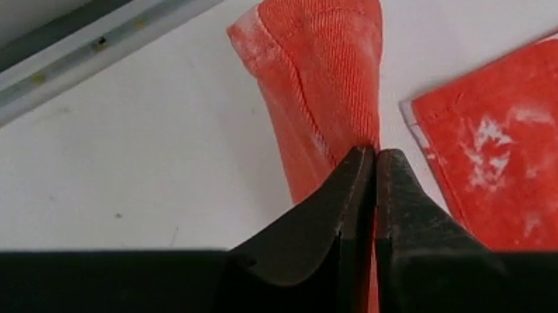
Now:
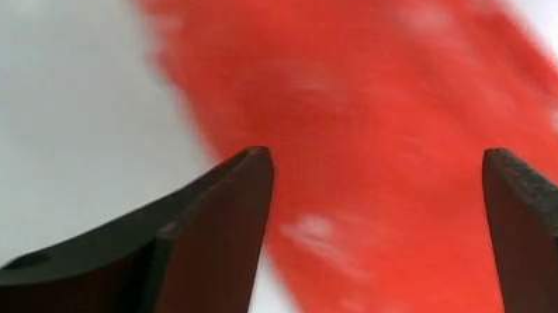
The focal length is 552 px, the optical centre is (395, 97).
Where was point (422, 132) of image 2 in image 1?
out of view
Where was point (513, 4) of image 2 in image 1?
hidden
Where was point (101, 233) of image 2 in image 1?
on the gripper
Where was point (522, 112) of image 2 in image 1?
hidden
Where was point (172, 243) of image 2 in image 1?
on the gripper
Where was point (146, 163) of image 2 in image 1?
hidden
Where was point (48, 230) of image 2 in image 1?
out of view
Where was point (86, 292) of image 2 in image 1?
on the gripper
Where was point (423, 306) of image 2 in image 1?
out of view
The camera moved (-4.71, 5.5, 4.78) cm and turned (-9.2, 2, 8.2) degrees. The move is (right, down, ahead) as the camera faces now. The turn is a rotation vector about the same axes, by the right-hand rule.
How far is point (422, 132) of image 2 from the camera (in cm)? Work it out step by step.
Match in image 1: out of view, so can't triangulate
Depth by eye: about 25.3 cm
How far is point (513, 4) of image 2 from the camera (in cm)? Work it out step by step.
Match in image 1: hidden, so can't triangulate
Depth by eye: about 25.9 cm
